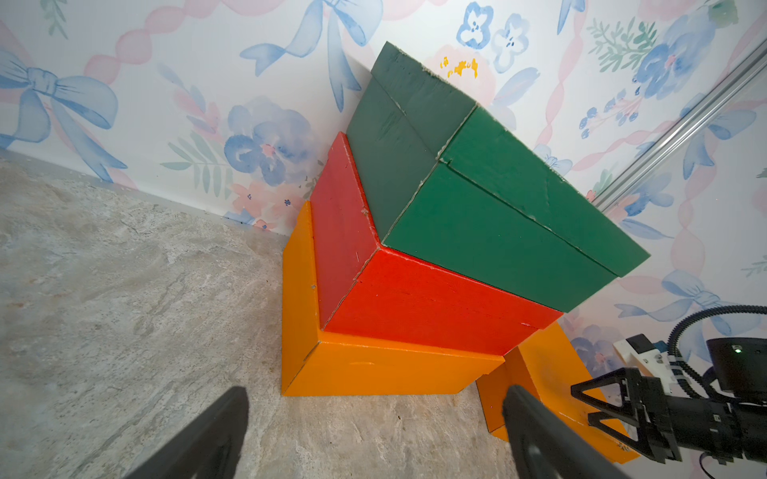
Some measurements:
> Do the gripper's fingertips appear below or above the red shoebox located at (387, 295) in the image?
below
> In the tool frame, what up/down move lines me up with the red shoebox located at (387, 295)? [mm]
down: 75
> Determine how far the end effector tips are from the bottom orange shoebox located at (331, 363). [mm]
229
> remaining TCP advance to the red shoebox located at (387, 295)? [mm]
154
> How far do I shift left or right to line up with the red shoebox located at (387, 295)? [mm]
right: 9
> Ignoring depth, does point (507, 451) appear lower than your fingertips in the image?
yes
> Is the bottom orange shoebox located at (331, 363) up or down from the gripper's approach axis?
down
